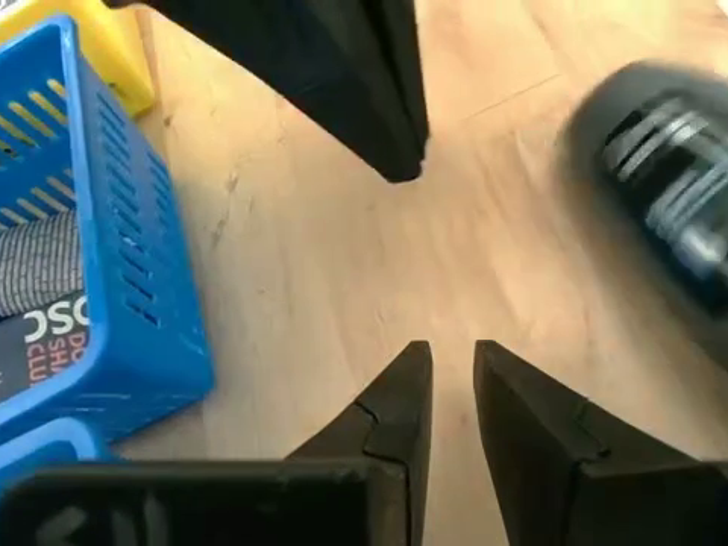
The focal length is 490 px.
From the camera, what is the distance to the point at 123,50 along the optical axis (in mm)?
190

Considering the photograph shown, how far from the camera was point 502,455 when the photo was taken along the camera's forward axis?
0.267 feet

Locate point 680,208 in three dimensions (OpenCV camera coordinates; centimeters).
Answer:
(6.5, -1.3, 9.6)

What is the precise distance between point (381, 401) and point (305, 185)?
106 mm

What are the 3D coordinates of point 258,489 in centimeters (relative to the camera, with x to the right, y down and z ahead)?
(-0.7, 1.5, 3.6)

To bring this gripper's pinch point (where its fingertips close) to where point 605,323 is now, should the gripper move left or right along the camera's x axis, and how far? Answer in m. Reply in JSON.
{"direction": "right", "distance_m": 0.040}

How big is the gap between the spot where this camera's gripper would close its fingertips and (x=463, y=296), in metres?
0.028

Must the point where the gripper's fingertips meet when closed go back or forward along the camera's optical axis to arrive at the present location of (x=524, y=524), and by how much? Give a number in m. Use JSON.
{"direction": "back", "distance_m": 0.035}

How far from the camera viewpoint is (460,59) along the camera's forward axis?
164 mm

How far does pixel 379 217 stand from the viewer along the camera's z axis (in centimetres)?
15.1

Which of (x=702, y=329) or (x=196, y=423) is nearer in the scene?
(x=702, y=329)

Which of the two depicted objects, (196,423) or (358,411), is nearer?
(358,411)

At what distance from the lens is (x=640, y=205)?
10.3cm

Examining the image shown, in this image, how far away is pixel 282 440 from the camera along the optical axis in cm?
13.4

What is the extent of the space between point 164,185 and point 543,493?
5.99 inches

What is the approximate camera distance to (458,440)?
117 millimetres

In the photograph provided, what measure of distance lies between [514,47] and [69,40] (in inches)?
5.11

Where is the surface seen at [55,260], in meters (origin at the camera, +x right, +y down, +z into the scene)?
(-0.099, -0.004, 0.166)

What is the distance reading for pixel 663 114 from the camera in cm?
10.4

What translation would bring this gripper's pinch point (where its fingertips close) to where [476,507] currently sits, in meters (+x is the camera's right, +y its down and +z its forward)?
(0.007, 0.034, 0.003)

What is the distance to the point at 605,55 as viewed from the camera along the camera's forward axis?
0.145 metres

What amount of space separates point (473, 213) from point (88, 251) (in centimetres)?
9.5

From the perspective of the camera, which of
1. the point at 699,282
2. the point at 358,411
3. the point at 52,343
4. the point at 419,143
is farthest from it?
the point at 52,343

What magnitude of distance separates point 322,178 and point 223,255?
0.041 meters

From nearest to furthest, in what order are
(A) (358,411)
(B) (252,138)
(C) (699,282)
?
(A) (358,411)
(C) (699,282)
(B) (252,138)

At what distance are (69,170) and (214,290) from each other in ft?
0.217

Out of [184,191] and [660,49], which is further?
[184,191]
